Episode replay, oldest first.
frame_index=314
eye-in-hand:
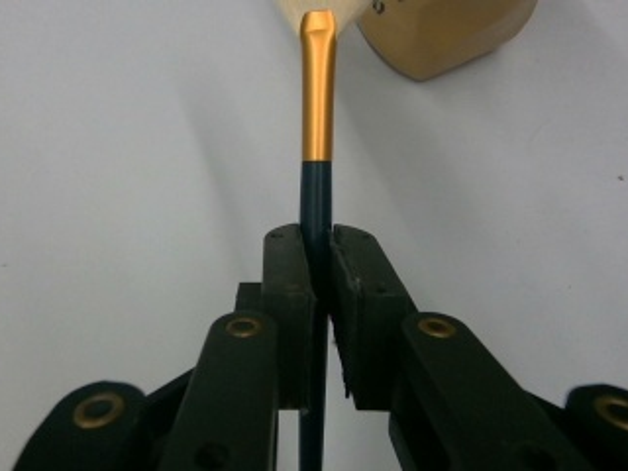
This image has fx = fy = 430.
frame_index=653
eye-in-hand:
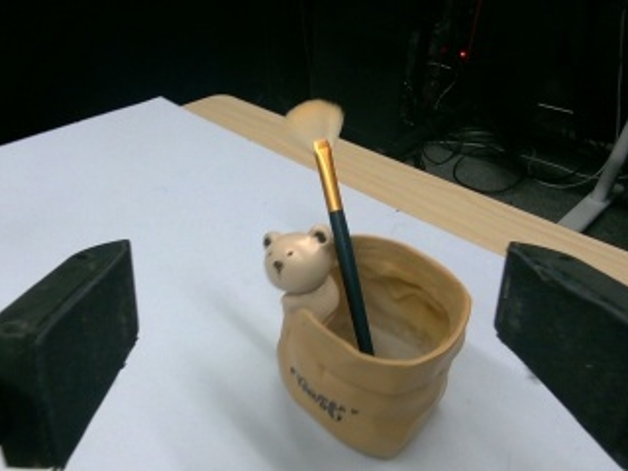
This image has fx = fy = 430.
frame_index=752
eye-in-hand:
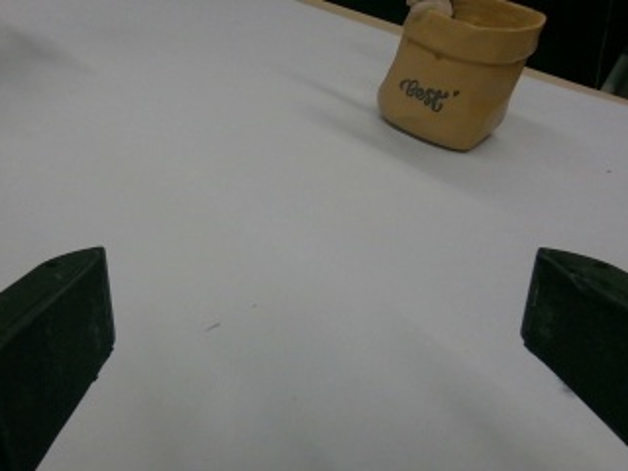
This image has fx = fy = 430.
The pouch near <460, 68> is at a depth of 25.3 centimeters.
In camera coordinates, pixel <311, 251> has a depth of 20.3 centimeters.
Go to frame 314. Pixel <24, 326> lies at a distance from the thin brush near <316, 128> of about 14.2 centimeters.
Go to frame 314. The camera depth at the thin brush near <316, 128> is 8.6 centimeters.
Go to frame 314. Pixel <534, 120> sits 18.5 centimeters from the camera.
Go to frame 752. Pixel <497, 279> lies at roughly 20.3 centimeters from the camera.
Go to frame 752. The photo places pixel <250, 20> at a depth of 46.9 centimeters.
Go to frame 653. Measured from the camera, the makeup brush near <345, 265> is 19.1 centimeters away.
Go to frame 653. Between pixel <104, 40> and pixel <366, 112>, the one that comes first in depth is pixel <104, 40>.
